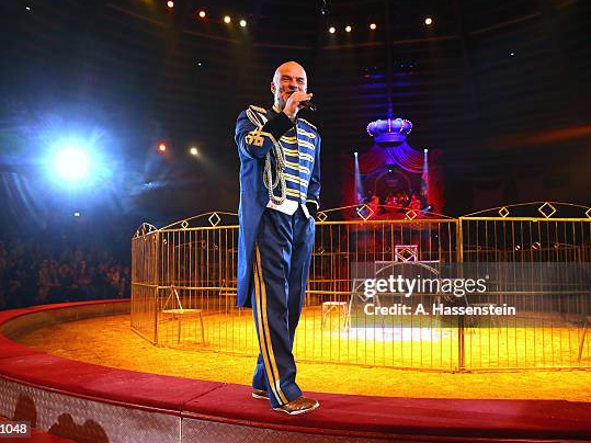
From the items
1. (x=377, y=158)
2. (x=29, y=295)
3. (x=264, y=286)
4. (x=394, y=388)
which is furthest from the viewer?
(x=377, y=158)

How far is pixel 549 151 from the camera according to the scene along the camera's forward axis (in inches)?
573

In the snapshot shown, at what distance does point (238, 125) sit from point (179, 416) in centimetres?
145

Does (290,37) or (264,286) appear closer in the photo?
(264,286)

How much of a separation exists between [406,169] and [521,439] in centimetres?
1540

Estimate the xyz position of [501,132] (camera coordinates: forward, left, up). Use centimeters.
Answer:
(1554, -651, 283)

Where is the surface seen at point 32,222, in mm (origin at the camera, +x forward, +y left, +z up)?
(11920, 6437, -13)

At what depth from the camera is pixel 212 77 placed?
15.6m

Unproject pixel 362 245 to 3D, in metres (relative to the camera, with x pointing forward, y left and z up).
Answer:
(15.41, -2.10, -0.74)

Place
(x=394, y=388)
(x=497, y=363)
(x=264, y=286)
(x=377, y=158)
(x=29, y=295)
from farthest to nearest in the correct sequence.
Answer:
(x=377, y=158) > (x=29, y=295) > (x=497, y=363) > (x=394, y=388) > (x=264, y=286)

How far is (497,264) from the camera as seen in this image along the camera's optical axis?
31.5ft

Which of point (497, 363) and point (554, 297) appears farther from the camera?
point (554, 297)

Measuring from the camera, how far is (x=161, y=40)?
47.0ft

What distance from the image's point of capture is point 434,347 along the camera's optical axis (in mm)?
6303

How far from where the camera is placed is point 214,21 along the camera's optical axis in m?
14.7

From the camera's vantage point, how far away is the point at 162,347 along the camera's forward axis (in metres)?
6.20

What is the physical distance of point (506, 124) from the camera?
15.5 metres

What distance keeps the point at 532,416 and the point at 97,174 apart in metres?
13.5

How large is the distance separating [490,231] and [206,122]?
31.8 feet

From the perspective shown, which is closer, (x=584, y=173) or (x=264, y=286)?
(x=264, y=286)

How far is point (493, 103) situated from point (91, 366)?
50.4ft

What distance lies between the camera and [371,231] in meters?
15.6

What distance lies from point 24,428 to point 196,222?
534 inches
